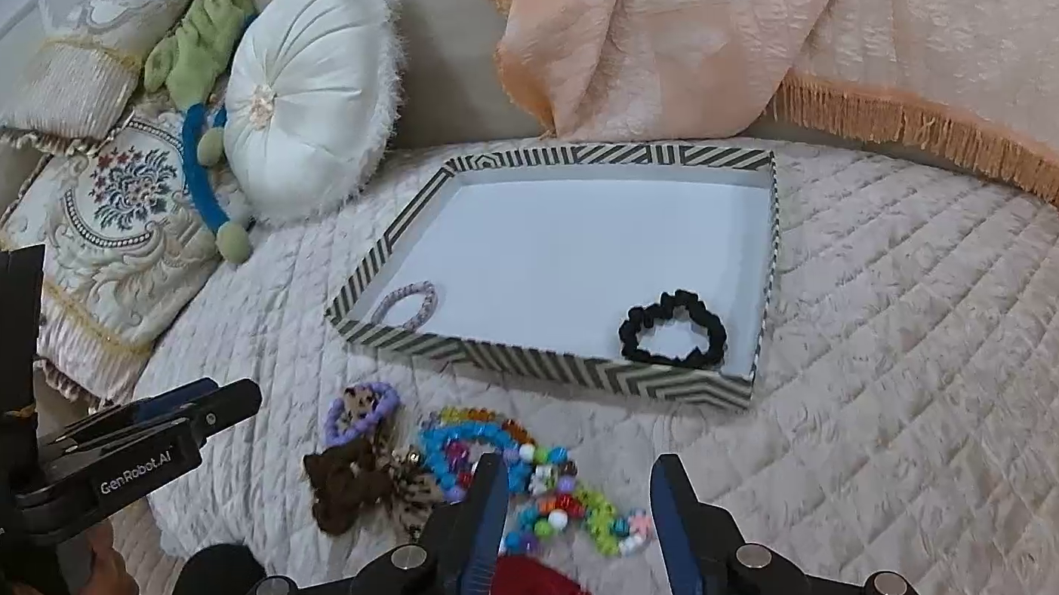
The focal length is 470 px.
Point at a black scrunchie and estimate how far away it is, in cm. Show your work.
Position in the image: (641, 317)
Opposite edges: (623, 322), (726, 333)
Size in the image = √((726 − 623)² + (333 − 322)²) = 104 px
Physical size ≈ 6.4 cm
Depth = focal length × physical size / size in the image = 470 × 6.4 / 104 = 28.9 cm
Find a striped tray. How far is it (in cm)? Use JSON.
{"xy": [716, 388], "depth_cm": 23.5}
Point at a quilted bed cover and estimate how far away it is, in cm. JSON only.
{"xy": [951, 422], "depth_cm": 20.2}
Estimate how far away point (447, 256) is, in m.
0.405
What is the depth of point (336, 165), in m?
0.504
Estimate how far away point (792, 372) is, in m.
0.255
